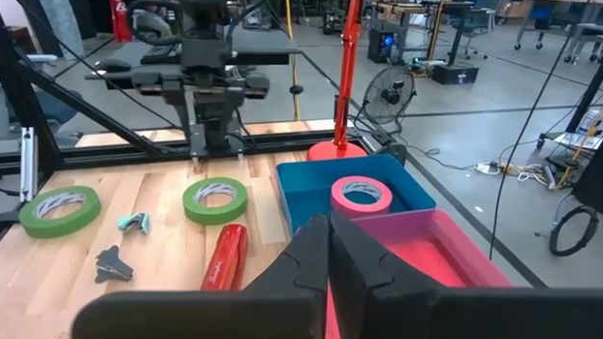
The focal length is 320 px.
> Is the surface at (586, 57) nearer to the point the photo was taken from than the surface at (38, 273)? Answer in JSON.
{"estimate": false}
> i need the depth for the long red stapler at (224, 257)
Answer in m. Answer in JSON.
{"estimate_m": 0.43}
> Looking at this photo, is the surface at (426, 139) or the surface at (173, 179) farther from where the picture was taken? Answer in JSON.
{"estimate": "surface at (426, 139)"}
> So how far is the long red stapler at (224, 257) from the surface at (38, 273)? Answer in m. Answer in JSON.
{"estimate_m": 0.29}
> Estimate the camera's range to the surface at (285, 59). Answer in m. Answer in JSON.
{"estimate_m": 1.19}
